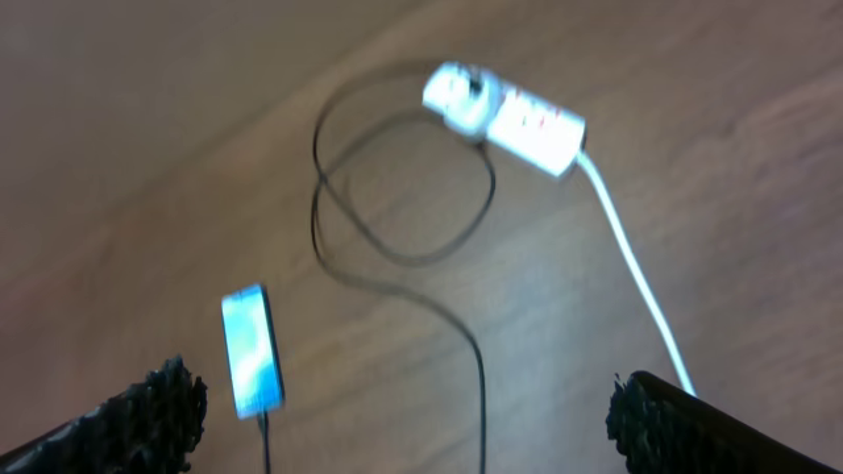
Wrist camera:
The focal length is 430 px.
(1) How far across, left or right, is the white plug at (490, 111) from the jaws?
Solution: 8.0 cm right
(2) Along the gripper's pointing direction, would the white plug at (490, 111) lie beyond a 20 cm advance? Write 1 for yes and 0 for no.
Solution: 1
